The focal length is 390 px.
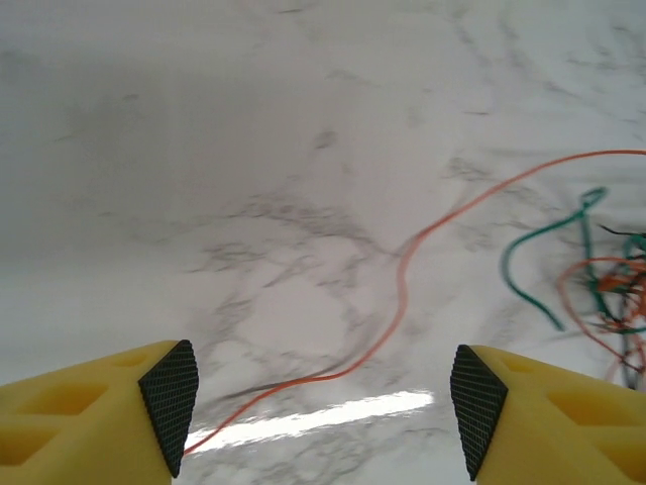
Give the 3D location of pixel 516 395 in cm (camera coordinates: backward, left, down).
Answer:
(-6.8, -3.4, 2.7)

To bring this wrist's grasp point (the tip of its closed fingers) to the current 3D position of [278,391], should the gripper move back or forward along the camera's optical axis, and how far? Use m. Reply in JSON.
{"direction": "forward", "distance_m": 0.108}

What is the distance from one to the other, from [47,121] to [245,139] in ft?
0.289

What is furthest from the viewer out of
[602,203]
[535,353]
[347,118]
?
[602,203]

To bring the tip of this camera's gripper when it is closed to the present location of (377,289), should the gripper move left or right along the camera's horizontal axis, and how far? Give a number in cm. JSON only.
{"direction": "right", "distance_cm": 3.0}

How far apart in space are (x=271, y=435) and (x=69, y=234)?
138 mm

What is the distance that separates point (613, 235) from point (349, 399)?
0.223 metres

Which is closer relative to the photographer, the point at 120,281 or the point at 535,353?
the point at 120,281

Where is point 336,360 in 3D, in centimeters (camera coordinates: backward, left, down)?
(-21.3, -0.8, 6.4)

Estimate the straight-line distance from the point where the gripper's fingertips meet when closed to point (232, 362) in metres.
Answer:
0.115

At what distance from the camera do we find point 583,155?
0.272m

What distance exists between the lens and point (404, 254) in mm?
227

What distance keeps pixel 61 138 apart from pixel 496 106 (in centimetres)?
24.5

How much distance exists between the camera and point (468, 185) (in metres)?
0.242

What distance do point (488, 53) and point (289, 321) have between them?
20.8 cm

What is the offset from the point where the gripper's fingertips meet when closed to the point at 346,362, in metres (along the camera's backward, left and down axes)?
(-0.120, -0.013, 0.036)

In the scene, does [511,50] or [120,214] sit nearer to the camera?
[120,214]

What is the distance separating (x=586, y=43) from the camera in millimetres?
276

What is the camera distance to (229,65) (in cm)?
20.0

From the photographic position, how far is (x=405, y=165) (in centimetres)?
22.9

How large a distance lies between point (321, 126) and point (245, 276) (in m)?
0.090

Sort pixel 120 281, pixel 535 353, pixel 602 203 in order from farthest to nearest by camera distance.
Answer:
pixel 602 203
pixel 535 353
pixel 120 281

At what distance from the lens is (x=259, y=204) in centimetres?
20.3

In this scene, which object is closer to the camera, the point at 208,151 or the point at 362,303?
the point at 208,151

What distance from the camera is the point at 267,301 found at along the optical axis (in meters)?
0.203

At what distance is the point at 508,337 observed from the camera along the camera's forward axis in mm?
249

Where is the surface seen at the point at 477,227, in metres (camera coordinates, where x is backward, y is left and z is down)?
(-0.244, -0.097, -0.009)
